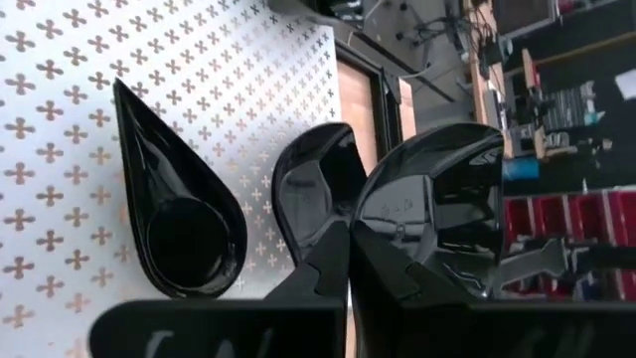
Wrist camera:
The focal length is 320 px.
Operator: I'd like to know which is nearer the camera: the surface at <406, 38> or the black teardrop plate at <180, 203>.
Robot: the black teardrop plate at <180, 203>
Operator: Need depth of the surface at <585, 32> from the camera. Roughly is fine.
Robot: 3.2 m
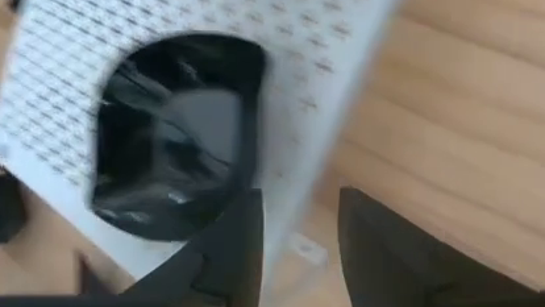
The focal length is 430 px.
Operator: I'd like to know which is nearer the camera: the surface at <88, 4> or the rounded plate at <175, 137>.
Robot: the rounded plate at <175, 137>
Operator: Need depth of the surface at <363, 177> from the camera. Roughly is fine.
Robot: 0.3 m
